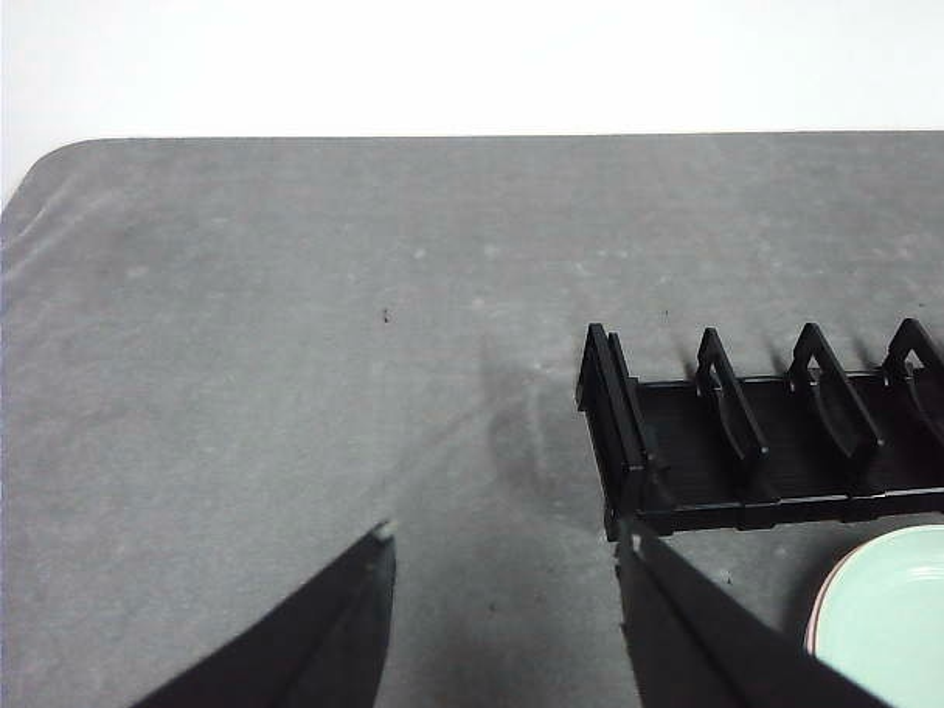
Say someone nudges the pale green plate at column 902, row 624 straight toward the middle of the picture. Would it slide left or right? left
If this photo were rotated 180 degrees, would the pale green plate at column 902, row 624 end up left of centre? yes
